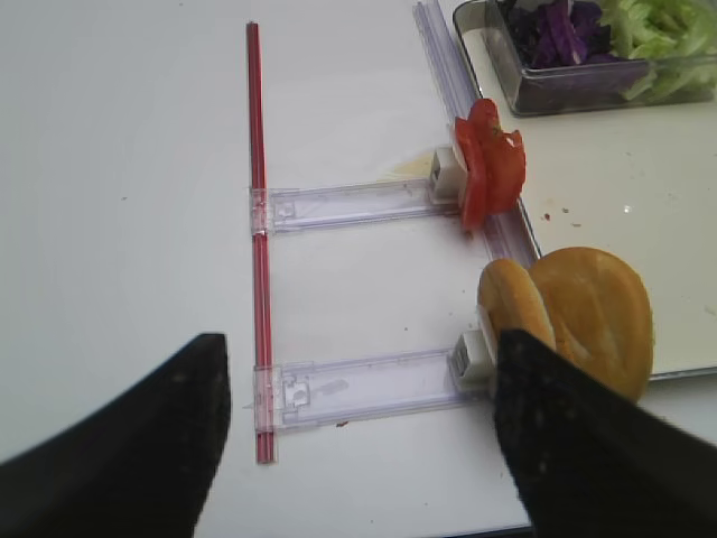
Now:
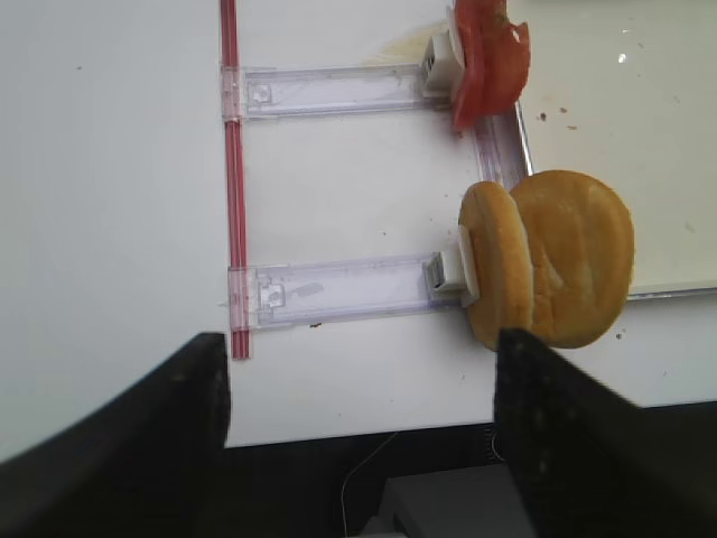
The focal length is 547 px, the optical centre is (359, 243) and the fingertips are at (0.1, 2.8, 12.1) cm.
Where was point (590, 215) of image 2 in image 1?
[602, 282]
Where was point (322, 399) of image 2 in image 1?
[350, 504]
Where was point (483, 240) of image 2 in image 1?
[501, 314]
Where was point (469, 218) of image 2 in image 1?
[487, 297]
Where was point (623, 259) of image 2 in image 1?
[641, 318]
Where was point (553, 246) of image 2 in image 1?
[573, 318]
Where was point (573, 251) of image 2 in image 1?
[592, 319]
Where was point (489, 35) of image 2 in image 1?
[487, 146]
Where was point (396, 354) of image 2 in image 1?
[426, 452]
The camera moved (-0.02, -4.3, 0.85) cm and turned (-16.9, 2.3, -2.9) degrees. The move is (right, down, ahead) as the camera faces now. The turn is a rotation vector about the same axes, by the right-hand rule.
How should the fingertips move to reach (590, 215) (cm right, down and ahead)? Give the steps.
In image 1: (602, 282)
Lens distortion: small
With the camera's turn undone = (602, 282) rotated by (16.9, -2.3, 2.9) degrees = (582, 131)
Shift in y = 131 - 215 = -84 px
Pixels from centre = 131 - 243 = -112 px
Depth = (focal length * move down - pixels from centre * move ahead) / shift = (547 * (-4.3) - (-112) * 0.85) / (-84) = (-2352.1 - (-95.2)) / (-84) = -2256.9 / (-84) = 26.9 cm
Right of the camera = (x - centre x) * depth / focal length = (590 - 359) * 26.9 / 547 = 11.4 cm
Down from the camera = (y - centre y) * depth / focal length = (215 - 243) * 26.9 / 547 = -1.4 cm
Offset = (right, down, depth) - fingertips = (11.4, -1.4, 26.9) - (0.1, 2.8, 12.1) = (11.3, -4.2, 14.8) cm
Between the fingers? no
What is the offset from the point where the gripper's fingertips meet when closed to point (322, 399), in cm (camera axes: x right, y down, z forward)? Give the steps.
In image 1: (350, 504)
Lens distortion: small
With the camera's turn undone = (350, 504) rotated by (16.9, -2.3, 2.9) degrees = (321, 325)
Shift in y = 325 - 399 = -74 px
Pixels from centre = 325 - 243 = 82 px
Depth = (focal length * move down - pixels from centre * move ahead) / shift = (547 * (-4.3) - 82 * 0.85) / (-74) = (-2352.1 - 69.7) / (-74) = -2421.8 / (-74) = 32.7 cm
Right of the camera = (x - centre x) * depth / focal length = (322 - 359) * 32.7 / 547 = -2.2 cm
Down from the camera = (y - centre y) * depth / focal length = (399 - 243) * 32.7 / 547 = 9.3 cm
Offset = (right, down, depth) - fingertips = (-2.2, 9.3, 32.7) - (0.1, 2.8, 12.1) = (-2.3, 6.5, 20.6) cm
Between the fingers? no
